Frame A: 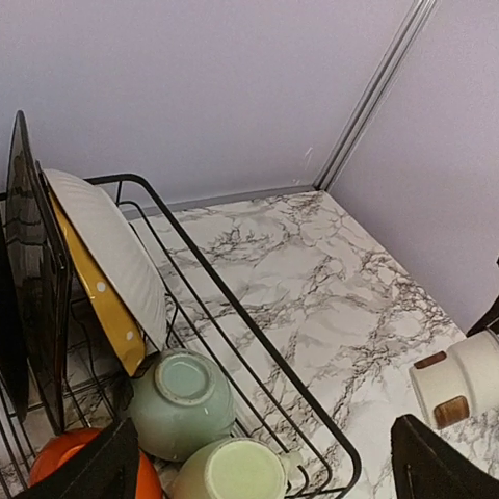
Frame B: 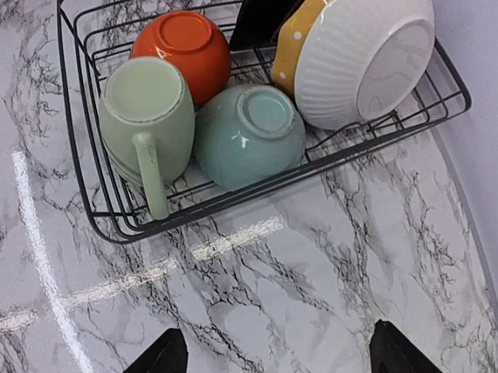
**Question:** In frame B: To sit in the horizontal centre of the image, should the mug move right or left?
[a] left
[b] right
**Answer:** [b]

